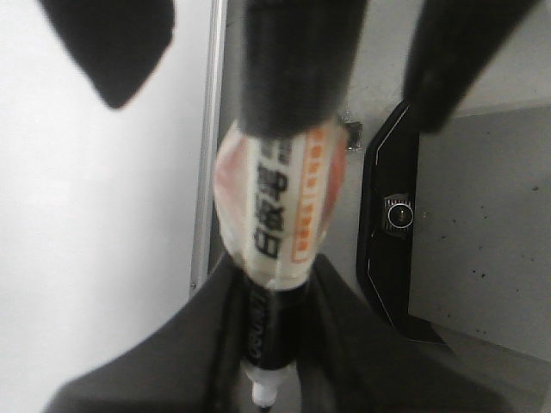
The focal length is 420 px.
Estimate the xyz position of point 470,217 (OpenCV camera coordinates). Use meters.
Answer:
(0.296, 0.045, 0.646)

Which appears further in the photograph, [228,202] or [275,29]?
[228,202]

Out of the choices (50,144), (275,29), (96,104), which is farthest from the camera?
(96,104)

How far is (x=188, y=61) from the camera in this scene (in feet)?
1.201

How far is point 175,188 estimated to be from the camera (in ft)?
1.181

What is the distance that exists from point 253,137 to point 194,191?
1.000ft

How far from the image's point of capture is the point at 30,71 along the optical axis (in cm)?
26.8

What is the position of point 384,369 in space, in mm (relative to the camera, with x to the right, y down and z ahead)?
(17, 29, 68)

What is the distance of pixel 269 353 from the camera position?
0.352 feet

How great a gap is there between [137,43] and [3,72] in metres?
0.243

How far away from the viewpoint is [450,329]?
2.216ft

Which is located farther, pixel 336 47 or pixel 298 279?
pixel 298 279

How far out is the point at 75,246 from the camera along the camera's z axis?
295 millimetres

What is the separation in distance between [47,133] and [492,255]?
0.557 m

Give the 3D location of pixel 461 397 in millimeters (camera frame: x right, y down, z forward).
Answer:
(26, 30, 60)

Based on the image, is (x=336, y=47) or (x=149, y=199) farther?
(x=149, y=199)

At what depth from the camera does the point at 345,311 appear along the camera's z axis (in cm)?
8.9

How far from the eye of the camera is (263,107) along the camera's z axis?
0.074 metres

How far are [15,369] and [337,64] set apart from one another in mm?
296

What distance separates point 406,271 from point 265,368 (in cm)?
83.1

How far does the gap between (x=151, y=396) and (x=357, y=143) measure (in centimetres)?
104.4

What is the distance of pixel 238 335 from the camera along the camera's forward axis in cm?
9.8

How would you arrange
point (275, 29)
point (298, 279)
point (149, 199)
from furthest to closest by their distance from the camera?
point (149, 199) > point (298, 279) > point (275, 29)
